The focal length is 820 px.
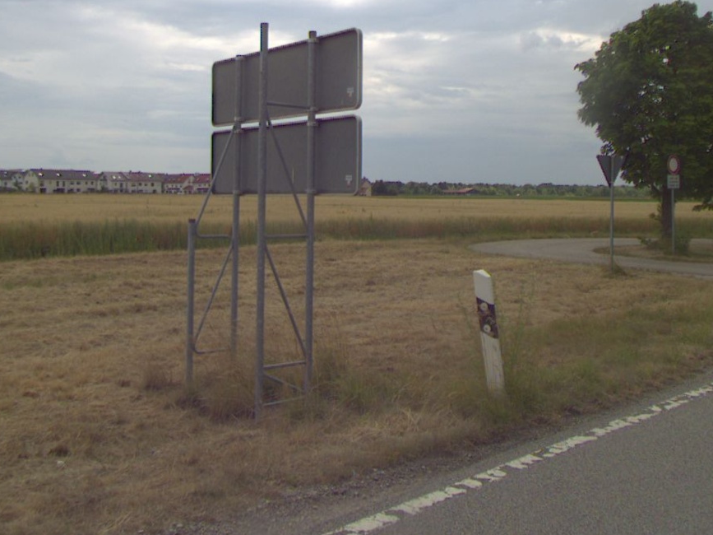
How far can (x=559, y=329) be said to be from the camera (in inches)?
395

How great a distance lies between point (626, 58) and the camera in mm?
27505

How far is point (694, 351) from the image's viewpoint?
8.41m

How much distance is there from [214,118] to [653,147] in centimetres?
2322

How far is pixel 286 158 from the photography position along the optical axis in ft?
22.9

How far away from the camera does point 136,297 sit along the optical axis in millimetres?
12688

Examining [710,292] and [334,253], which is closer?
[710,292]

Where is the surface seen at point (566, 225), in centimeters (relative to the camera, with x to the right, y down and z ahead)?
(1060, -208, 4272)

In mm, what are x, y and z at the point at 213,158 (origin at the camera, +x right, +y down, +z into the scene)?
(-1374, -1002, 7675)

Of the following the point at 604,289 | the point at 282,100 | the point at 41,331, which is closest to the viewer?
the point at 282,100

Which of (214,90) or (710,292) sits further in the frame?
(710,292)

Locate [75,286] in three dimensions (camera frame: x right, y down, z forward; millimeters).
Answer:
(-4701, 320, 13334)

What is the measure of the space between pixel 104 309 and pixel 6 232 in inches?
420

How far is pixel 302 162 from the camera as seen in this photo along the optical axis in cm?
682

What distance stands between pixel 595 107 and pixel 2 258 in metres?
20.2

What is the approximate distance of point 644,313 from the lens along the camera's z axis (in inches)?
453

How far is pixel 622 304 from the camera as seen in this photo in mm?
12961

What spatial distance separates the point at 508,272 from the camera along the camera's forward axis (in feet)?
60.9

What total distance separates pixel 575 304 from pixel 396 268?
6.45 metres

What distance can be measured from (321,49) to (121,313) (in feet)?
20.5

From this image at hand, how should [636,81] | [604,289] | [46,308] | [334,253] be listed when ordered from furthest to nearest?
[636,81] → [334,253] → [604,289] → [46,308]

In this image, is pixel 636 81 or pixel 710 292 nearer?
pixel 710 292

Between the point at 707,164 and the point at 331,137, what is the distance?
24.2 m
